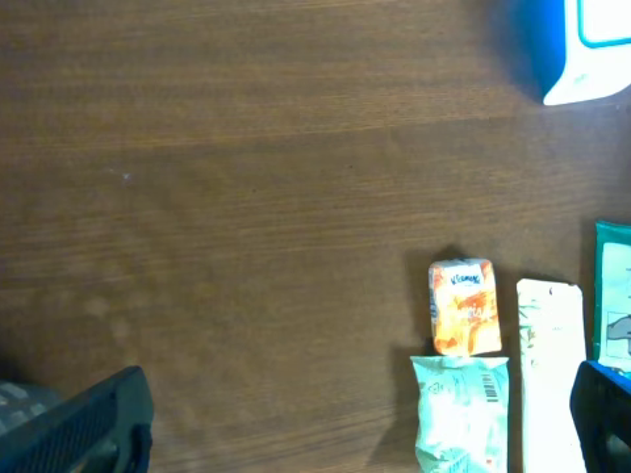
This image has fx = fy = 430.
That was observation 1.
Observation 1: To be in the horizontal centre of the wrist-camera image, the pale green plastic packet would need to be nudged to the left.
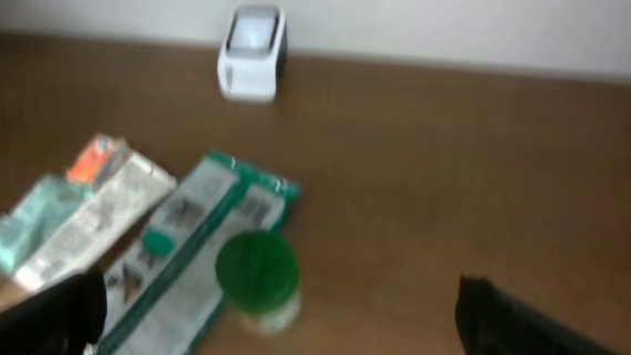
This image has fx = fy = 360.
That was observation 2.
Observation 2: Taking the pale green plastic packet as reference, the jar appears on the right side in the photo.
